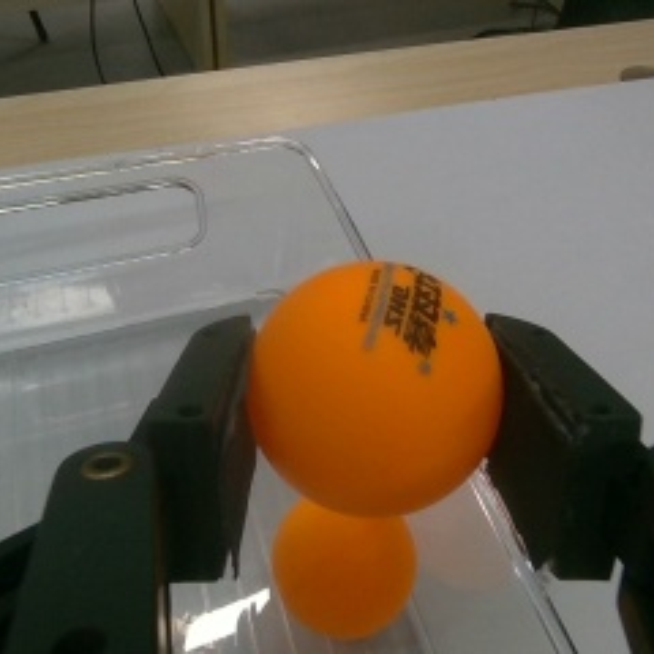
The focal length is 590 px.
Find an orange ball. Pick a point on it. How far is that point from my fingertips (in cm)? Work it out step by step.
Where the fingertips would meet: pixel (361, 366), depth ≈ 11.4 cm
Orange ball: pixel (377, 374), depth ≈ 7.1 cm
Ahead = object depth − fingertip depth = 7.1 − 11.4 = -4.3 cm
Right of the fingertips ≈ -0.2 cm
Down from the fingertips ≈ -0.2 cm
Straight-line distance = √(ahead² + right² + down²) = √((-4.3)² + (-0.2)² + (-0.2)²) = 4.3 cm
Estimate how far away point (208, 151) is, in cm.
19.1
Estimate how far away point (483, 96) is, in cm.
39.9
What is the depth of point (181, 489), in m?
0.072
